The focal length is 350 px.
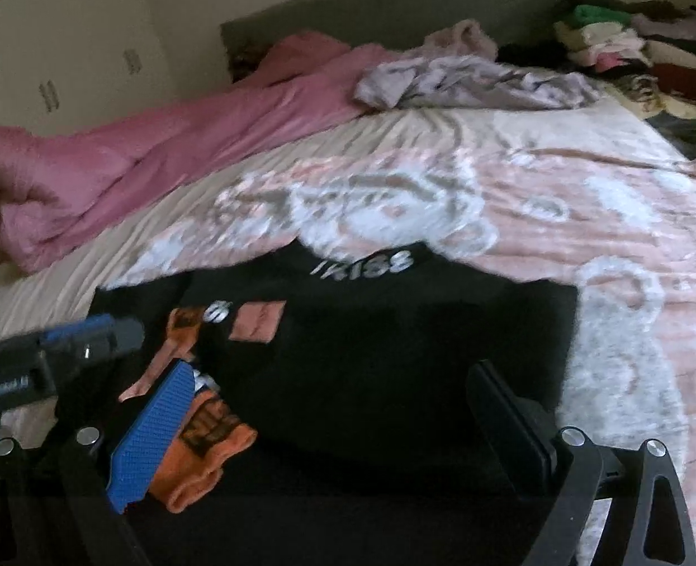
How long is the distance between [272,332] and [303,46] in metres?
1.679

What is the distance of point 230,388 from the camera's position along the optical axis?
0.234 m

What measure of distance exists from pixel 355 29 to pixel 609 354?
1916mm

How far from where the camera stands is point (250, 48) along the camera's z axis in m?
1.648

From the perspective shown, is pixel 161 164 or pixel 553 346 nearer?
pixel 553 346

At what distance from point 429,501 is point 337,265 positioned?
8.99 inches

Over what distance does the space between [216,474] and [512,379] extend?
0.195 meters

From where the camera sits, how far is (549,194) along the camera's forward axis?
14.79 inches

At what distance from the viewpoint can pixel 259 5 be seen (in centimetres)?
168.1

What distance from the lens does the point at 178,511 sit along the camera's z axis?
0.156m

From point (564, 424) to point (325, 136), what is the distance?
2.626 ft

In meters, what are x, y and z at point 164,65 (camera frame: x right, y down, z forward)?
(-1.500, -1.783, 2.103)

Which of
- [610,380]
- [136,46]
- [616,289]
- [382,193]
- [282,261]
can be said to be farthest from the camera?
[136,46]

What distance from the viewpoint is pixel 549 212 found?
0.346 metres

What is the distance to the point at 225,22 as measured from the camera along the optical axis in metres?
1.801

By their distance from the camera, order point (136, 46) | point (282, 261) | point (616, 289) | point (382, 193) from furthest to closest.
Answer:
1. point (136, 46)
2. point (382, 193)
3. point (282, 261)
4. point (616, 289)

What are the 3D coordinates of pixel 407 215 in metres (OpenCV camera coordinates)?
(0.071, -0.080, 0.397)

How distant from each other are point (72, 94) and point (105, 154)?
1.652 meters

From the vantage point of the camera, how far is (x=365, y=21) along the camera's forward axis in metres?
1.449

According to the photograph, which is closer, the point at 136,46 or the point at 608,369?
the point at 608,369

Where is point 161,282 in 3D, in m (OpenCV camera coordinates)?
(-0.220, 0.001, 0.365)

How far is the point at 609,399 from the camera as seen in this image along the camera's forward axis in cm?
17.0

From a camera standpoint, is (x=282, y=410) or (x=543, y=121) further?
(x=543, y=121)
